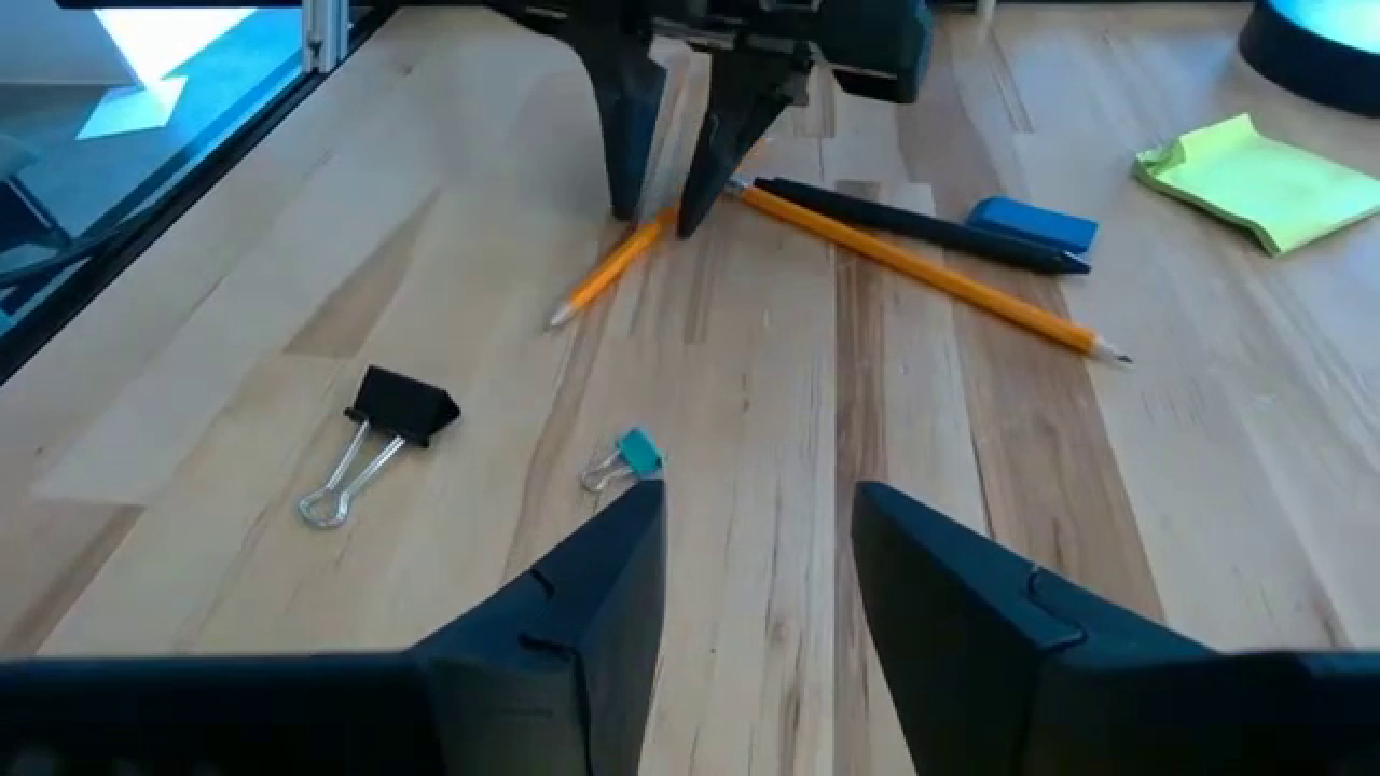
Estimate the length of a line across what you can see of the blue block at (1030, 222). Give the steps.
Actual span ≈ 5.0 cm
Endpoints: (973, 207), (1094, 240)
Span in the image = sqrt((1094 - 973)^2 + (240 - 207)^2) = 125 px
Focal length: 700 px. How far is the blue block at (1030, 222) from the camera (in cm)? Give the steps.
Distance = focal length * actual span / span in the image = 700 * 5.0 / 125 = 28.0 cm
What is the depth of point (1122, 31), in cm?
42.7
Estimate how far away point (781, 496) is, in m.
0.217
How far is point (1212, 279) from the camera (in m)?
0.274
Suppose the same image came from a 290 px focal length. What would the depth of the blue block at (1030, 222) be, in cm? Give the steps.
Distance = focal length * actual span / span in the image = 290 * 5.0 / 125 = 11.6 cm
